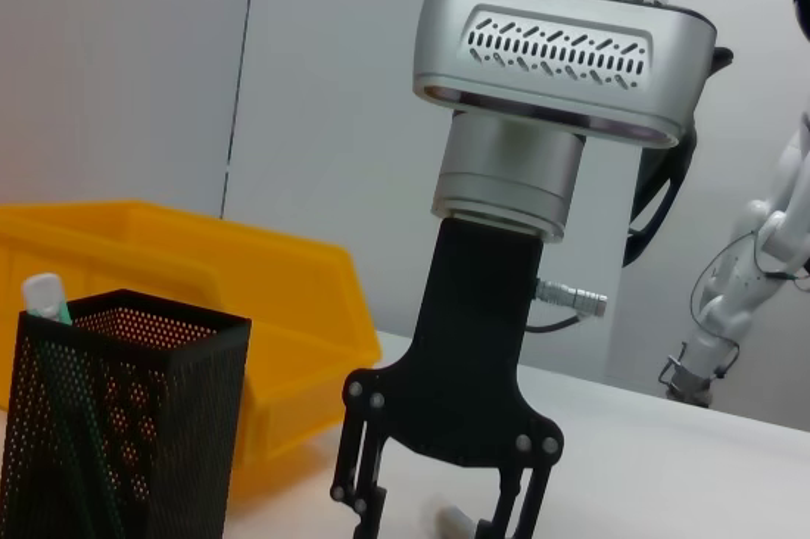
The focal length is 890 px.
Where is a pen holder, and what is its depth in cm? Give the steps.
Location: (124, 407)
Edge pixels: (8, 408), (235, 434)
Size in pixels = sqrt((235 - 8)^2 + (434 - 408)^2) = 228 px
Actual size: about 9.7 cm
Depth = focal length * actual size / size in pixels = 890 * 9.7 / 228 = 37.9 cm
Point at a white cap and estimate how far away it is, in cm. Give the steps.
Location: (41, 289)
Edge pixels: (39, 274), (48, 319)
Size in pixels = sqrt((48 - 39)^2 + (319 - 274)^2) = 46 px
Actual size: about 1.8 cm
Depth = focal length * actual size / size in pixels = 890 * 1.8 / 46 = 34.8 cm
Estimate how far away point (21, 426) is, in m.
0.365
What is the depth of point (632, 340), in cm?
244.9
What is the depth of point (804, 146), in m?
1.931
